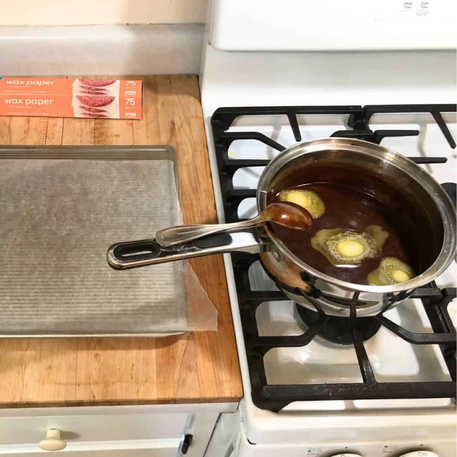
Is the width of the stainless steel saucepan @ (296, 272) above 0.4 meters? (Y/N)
N

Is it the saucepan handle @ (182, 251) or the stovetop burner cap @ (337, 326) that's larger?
The saucepan handle

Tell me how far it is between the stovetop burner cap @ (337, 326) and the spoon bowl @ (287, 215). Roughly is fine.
0.15 meters

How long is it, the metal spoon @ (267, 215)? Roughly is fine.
0.17 meters

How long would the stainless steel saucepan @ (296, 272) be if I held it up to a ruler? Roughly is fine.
0.39 meters

